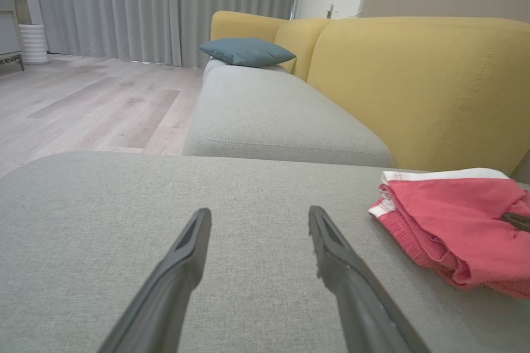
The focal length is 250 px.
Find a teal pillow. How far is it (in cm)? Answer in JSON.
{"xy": [252, 52], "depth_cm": 149.9}
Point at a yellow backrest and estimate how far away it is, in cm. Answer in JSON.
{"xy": [453, 82], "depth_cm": 55.1}
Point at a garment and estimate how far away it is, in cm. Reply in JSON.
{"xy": [439, 209], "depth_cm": 24.4}
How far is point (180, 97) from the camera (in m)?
2.01
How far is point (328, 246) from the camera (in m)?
0.08
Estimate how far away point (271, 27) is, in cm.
239.0
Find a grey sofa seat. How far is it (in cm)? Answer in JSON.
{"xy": [51, 246], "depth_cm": 22.0}
